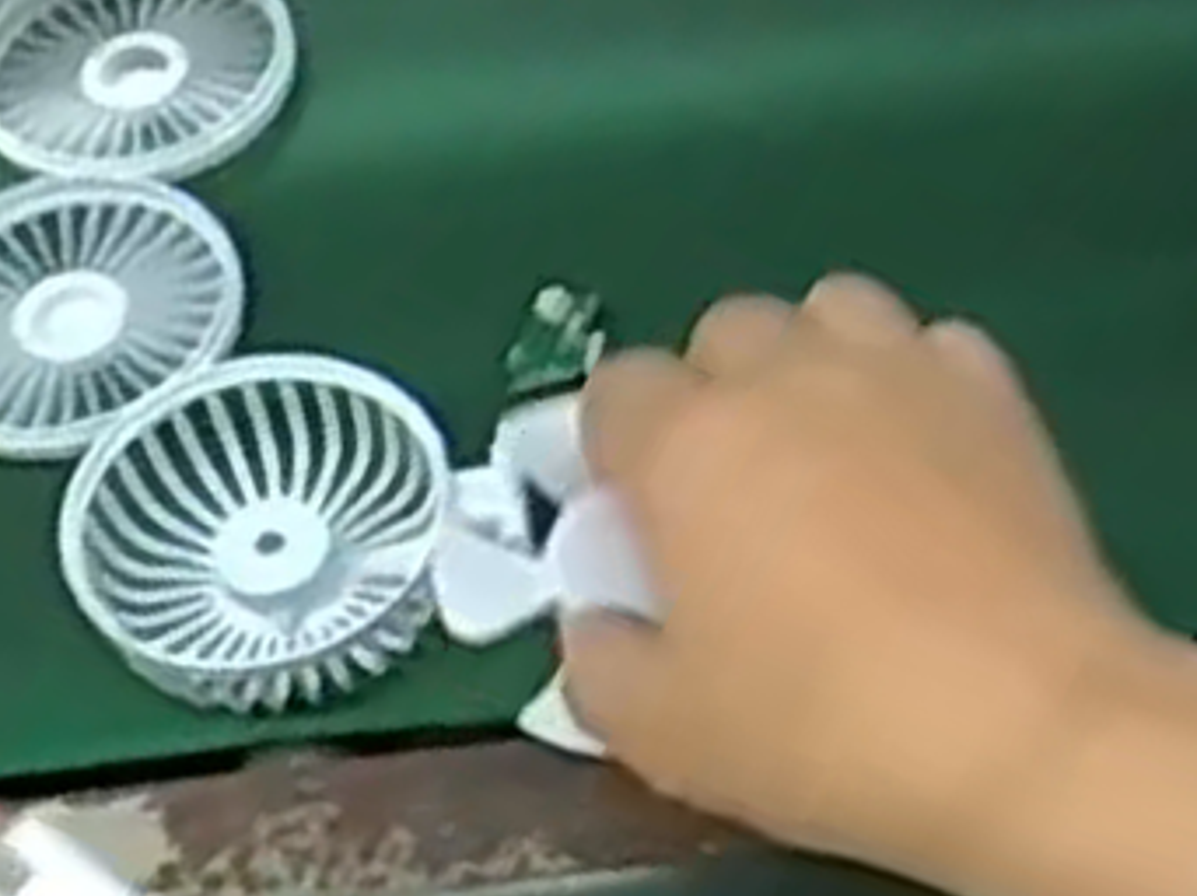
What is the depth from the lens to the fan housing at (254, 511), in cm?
58.1
